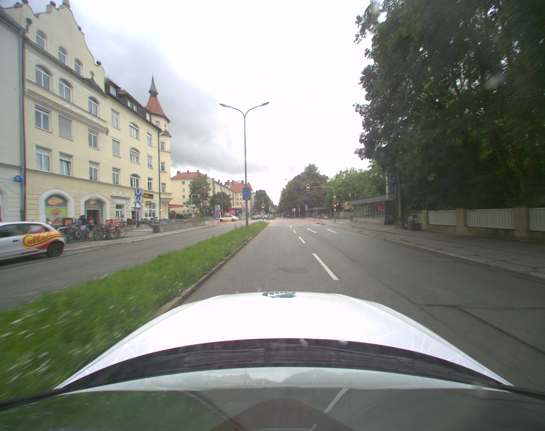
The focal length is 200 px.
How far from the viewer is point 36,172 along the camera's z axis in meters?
16.5

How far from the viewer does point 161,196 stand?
1331 inches

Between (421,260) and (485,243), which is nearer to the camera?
(421,260)

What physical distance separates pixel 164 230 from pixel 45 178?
1008 centimetres

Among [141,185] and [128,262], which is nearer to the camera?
[128,262]

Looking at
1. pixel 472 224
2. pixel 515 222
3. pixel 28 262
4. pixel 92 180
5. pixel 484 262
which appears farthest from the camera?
pixel 92 180

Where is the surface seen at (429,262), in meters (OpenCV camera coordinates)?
(4.81, 1.50, 6.41)

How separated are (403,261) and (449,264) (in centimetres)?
121

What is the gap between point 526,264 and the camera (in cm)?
573

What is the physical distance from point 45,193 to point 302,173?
68.9 meters

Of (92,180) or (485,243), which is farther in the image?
(92,180)

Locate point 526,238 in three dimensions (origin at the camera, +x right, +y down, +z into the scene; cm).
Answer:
(1043, 98, 850)

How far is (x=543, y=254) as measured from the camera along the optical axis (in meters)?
6.45

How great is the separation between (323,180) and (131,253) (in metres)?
74.1

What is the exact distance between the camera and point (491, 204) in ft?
32.7

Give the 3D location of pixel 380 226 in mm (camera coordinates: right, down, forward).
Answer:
(9944, 1188, 19384)

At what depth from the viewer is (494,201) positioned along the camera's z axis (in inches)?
390

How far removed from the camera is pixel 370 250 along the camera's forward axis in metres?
8.54

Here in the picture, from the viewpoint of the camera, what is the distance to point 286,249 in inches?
343

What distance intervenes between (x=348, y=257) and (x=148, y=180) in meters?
34.1

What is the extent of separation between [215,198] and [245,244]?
69046mm

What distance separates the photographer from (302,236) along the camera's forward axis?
1361cm

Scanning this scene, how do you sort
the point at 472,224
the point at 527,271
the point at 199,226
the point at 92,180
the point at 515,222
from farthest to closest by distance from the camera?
the point at 199,226 → the point at 92,180 → the point at 472,224 → the point at 515,222 → the point at 527,271
